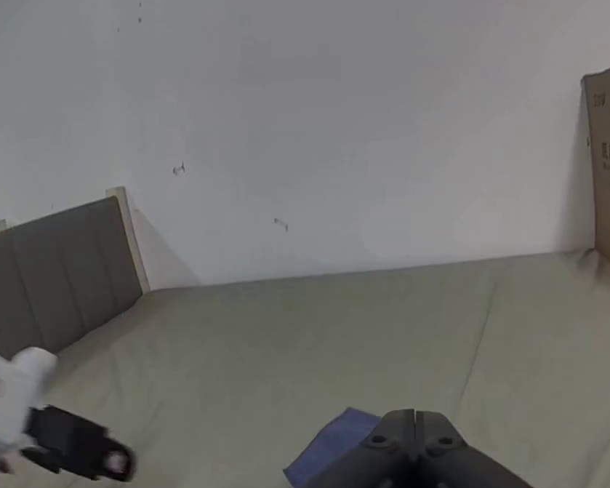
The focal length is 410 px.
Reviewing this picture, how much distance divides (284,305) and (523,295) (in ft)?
1.889

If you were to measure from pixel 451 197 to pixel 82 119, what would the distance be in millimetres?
1370

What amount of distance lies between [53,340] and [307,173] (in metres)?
0.890

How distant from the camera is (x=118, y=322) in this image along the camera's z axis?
1182mm

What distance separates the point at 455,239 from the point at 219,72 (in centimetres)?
88.0

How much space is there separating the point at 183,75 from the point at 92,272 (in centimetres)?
67.8

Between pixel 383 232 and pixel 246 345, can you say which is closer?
pixel 246 345

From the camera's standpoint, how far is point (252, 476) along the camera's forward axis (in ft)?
1.558

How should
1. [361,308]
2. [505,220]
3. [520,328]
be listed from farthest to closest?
1. [505,220]
2. [361,308]
3. [520,328]

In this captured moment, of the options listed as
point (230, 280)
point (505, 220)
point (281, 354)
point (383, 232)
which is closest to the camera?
point (281, 354)

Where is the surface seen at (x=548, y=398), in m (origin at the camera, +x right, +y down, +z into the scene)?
(0.318, 0.215, 0.463)

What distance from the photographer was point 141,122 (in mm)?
1352

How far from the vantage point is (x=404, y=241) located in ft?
3.823

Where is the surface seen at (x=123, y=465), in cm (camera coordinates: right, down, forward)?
(-19.6, 21.8, 36.7)

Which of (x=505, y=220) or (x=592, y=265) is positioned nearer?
(x=592, y=265)

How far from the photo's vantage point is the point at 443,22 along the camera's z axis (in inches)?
38.29

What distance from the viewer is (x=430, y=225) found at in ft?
3.704

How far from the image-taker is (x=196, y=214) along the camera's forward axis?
1.367 m

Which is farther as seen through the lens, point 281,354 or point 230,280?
point 230,280

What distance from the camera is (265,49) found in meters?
1.152

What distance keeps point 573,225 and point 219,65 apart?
1.167 metres

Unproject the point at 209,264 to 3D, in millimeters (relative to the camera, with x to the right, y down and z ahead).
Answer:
(-326, 68, 1401)

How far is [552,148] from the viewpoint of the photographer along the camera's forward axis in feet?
3.152
